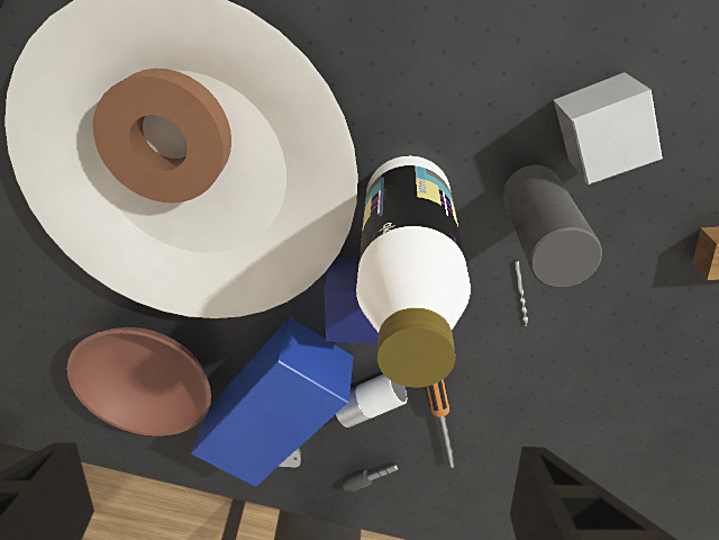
Prompt: Depth estimate for the block located at <345, 305>, please. Reply in plain English.
Response: I'd say 0.338 m.

Prompt: Find the depth of the plate located at <257, 194>. Reply in plain English.
Response: It's about 0.340 m away.

Prompt: how much farther is the cube located at <609, 127> compared to the bottle located at <412, 270>
Reply in plain English.
Response: 0.044 m, approximately.

Prompt: Not the pixel distance, the real one: how far is the bottle located at <412, 270> from the block located at <345, 305>? Reply in plain English.
Response: I get 0.114 m.

Prompt: Determine the distance from the box located at <275, 403> to the cylinder located at <551, 227>. Reply in plain English.
Response: I get 0.216 m.

